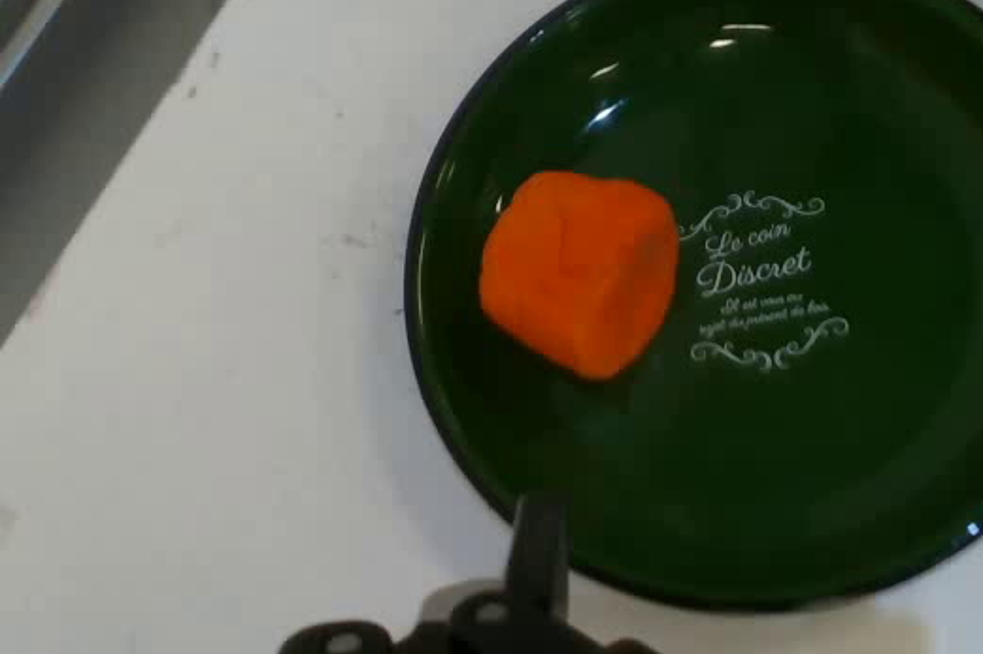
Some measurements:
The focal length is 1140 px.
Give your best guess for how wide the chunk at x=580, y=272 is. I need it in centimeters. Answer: Around 6.6 centimeters
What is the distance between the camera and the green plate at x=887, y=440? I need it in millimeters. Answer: Around 362 millimeters
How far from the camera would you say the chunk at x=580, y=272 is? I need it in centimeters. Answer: Around 34.3 centimeters
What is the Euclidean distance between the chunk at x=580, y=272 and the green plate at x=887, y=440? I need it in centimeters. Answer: Around 11.2 centimeters
